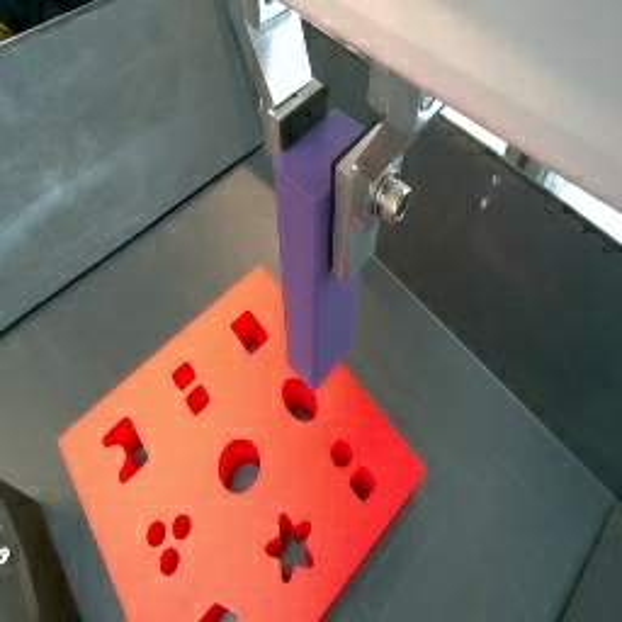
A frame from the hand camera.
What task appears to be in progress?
Inserting a peg into a shaped hole.
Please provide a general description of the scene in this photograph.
A metal gripper holds a long purple block upright above a flat red board containing holes of various shapes, including circles, squares and a star. The board rests on a dark grey surface bordered by grey walls.
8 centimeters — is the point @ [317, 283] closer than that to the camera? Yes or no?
No.
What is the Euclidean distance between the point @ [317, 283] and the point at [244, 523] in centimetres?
~20.8 centimeters.
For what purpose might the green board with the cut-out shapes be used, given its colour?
The board is red, not green; it appears to be for shape insertion.
